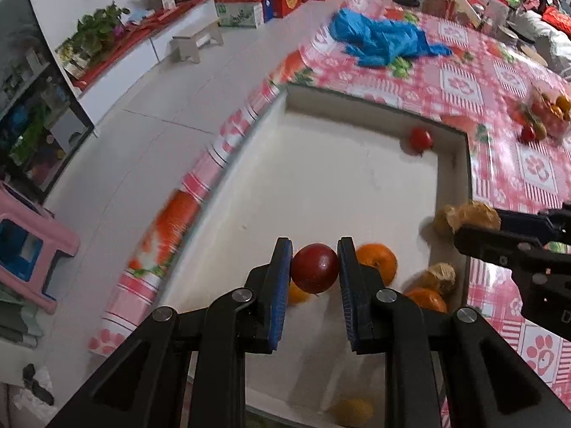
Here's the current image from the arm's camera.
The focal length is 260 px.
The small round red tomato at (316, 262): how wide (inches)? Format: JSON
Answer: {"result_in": 0.8}
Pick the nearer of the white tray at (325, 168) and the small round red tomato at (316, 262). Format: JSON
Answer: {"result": "small round red tomato"}
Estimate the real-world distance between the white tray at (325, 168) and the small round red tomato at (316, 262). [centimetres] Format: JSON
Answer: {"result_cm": 15.3}
